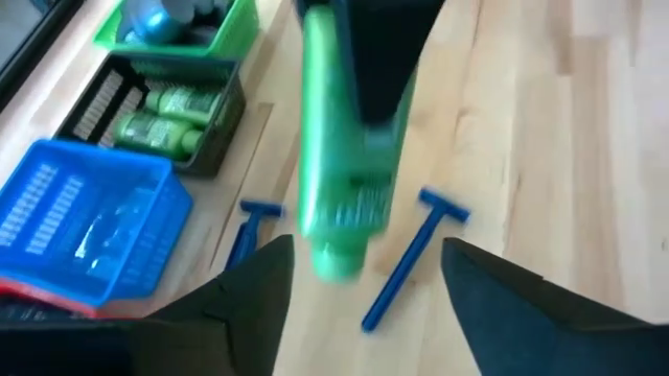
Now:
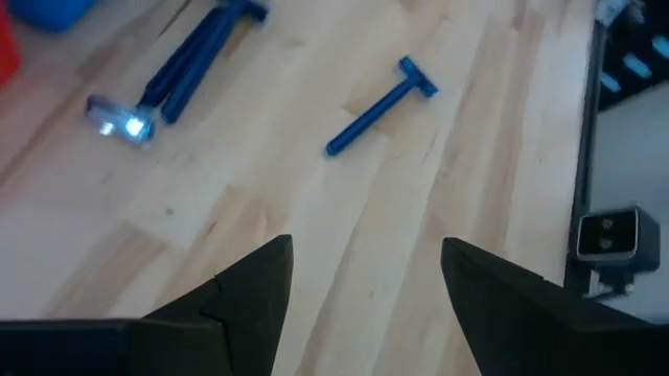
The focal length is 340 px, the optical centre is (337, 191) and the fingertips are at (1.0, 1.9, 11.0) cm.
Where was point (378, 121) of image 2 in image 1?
[413, 271]
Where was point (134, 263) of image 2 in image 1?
out of view
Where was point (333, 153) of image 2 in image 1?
[369, 330]
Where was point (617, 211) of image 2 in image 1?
out of view
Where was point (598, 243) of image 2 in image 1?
out of view
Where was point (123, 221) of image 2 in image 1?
out of view
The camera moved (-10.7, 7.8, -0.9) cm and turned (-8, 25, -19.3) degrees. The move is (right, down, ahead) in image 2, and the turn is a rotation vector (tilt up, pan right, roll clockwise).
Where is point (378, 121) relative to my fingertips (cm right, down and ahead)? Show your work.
In image 1: (413, 271)
Lens distortion: small
Without the rotation = (413, 271) rotated by (8, -25, 19.3) degrees = (242, 218)
Shift in x = 242 − 378 = -136 px
Pixels from centre = 242 − 337 = -95 px
Depth = (focal length × move right − pixels from centre × move ahead) / shift = (340 × (-10.7) − (-95) × (-0.9)) / (-136) = (-3638 − 85.5) / (-136) = -3723.5 / (-136) = 27.4 cm
Right of the camera = (x − centre x) × depth / focal length = (378 − 337) × 27.4 / 340 = 3.3 cm
Down from the camera = (y − centre y) × depth / focal length = (121 − 191) × 27.4 / 340 = -5.6 cm
Offset = (right, down, depth) − fingertips = (3.3, -5.6, 27.4) − (1.0, 1.9, 11.0) = (2.3, -7.5, 16.4) cm
If I closed now, would that point be between the fingertips? no
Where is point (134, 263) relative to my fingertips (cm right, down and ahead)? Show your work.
In image 1: out of view, so can't triangulate
Depth ≈ 18.1 cm
Right of the camera = (x − centre x) × depth / focal length = (134 − 337) × 18.1 / 340 = -10.8 cm
Down from the camera = (y − centre y) × depth / focal length = (263 − 191) × 18.1 / 340 = 3.8 cm
Offset = (right, down, depth) − fingertips = (-10.8, 3.8, 18.1) − (1.0, 1.9, 11.0) = (-11.8, 1.9, 7.1) cm
If I closed now, would that point be between the fingertips? no
